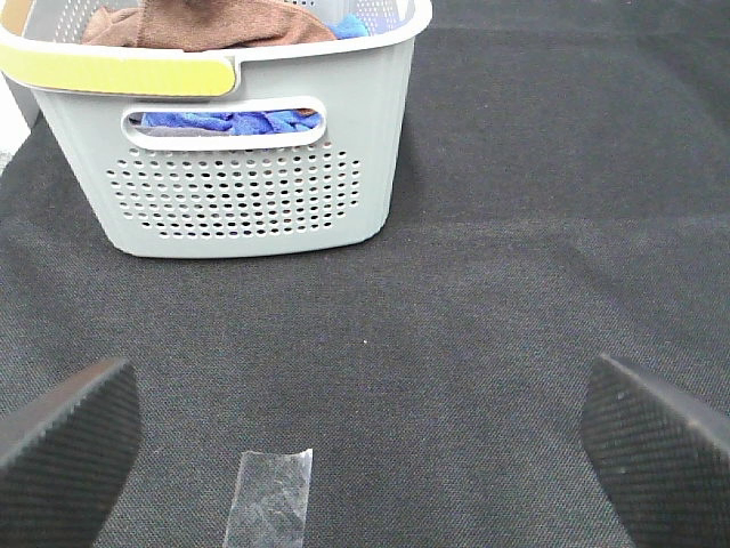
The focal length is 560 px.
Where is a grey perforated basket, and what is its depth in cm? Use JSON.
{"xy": [245, 194], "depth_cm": 40.1}
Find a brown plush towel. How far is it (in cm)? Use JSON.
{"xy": [211, 23], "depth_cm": 48.6}
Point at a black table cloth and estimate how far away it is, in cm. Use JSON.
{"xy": [388, 457], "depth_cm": 36.1}
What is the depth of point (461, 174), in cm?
53.9
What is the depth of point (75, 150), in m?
0.362
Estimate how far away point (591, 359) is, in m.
0.411
